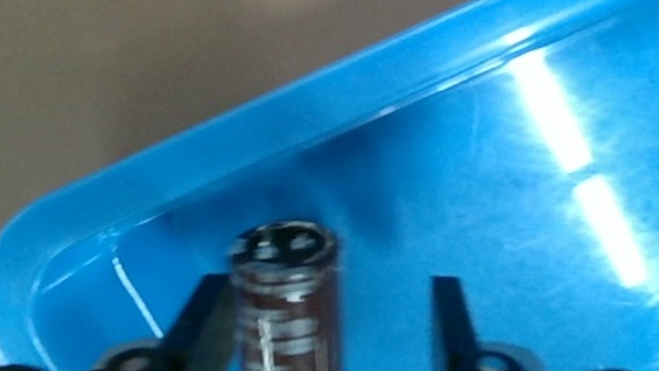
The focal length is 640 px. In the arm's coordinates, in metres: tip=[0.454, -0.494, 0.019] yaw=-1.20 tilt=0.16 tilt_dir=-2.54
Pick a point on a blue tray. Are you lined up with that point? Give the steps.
Blue tray: pixel (529, 17)
Going straight down, the gripper lands at: (329, 332)
Error right in the image: about 0.046 m
Error up in the image: about 0.081 m
Image right, in the arm's axes = (cos(yaw), sin(yaw)) = (cos(-1.20), sin(-1.20)) = (0.362, -0.932)
Image up, in the arm's axes = (-sin(yaw), cos(yaw)) = (0.932, 0.362)
Move = error right * image right + error up * image up = 0.046 * (0.362, -0.932) + 0.081 * (0.932, 0.362) = (0.092, -0.014) m
New position = tip + move = (0.454, -0.494) + (0.092, -0.014) = (0.546, -0.508) m
Distance to move = sqrt(0.092^2 + (-0.014)^2) = 0.093 m
Lined up (within 0.02 m)? 0.093 >= 0.02, so no
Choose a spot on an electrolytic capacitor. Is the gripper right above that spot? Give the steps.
Electrolytic capacitor: pixel (285, 337)
Going straight down, the gripper lands at: (329, 332)
Error right in the image: about -0.009 m
Error up in the image: about 0.010 m
Image right, in the arm's axes = (cos(yaw), sin(yaw)) = (cos(-1.20), sin(-1.20)) = (0.362, -0.932)
Image up, in the arm's axes = (-sin(yaw), cos(yaw)) = (0.932, 0.362)
Move = error right * image right + error up * image up = -0.009 * (0.362, -0.932) + 0.010 * (0.932, 0.362) = (0.006, 0.012) m
New position = tip + move = (0.454, -0.494) + (0.006, 0.012) = (0.460, -0.482) m
Distance to move = sqrt(0.006^2 + 0.012^2) = 0.013 m
Lined up (within 0.02 m)? 0.013 < 0.02, so yes
